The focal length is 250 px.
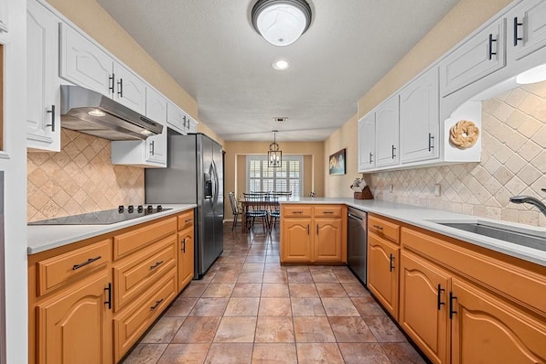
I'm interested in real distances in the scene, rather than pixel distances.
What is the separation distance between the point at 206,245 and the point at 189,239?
398 mm

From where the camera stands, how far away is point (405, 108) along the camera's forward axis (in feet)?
7.46

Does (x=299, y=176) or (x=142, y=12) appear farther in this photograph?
(x=299, y=176)

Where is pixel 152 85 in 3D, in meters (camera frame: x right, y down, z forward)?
(-1.19, -0.96, 2.49)

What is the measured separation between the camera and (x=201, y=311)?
7.17 feet

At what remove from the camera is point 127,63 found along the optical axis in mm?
2144

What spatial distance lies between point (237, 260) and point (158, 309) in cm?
173

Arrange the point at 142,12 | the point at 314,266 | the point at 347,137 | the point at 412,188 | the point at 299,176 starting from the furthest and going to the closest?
1. the point at 299,176
2. the point at 347,137
3. the point at 314,266
4. the point at 412,188
5. the point at 142,12

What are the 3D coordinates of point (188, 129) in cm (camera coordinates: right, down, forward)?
(-117, -74, 351)

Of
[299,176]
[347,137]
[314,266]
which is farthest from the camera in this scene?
[299,176]

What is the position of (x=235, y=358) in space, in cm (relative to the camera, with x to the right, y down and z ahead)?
(-24, 112, 159)

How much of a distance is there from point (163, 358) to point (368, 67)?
3.15 meters

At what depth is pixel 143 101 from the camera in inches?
89.3

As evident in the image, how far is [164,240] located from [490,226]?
91.5 inches

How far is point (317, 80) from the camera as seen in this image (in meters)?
3.08

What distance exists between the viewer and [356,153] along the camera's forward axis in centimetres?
444

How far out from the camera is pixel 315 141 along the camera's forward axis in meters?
7.29

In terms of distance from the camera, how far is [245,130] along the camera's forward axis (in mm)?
5842

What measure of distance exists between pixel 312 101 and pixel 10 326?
3757mm

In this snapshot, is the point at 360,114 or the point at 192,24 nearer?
the point at 192,24

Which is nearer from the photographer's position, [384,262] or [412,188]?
[384,262]

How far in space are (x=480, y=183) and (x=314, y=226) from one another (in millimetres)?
1908

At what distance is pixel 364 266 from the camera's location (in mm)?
2587
